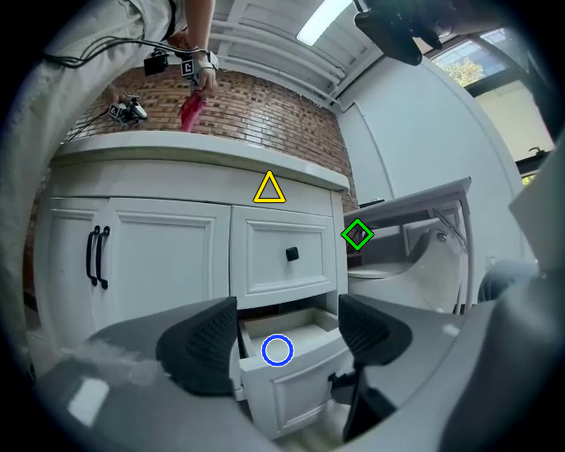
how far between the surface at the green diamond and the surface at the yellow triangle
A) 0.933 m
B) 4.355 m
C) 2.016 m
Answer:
A
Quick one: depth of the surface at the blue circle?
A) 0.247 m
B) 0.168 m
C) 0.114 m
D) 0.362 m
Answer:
A
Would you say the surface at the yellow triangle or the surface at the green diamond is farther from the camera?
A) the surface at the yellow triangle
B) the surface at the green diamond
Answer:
B
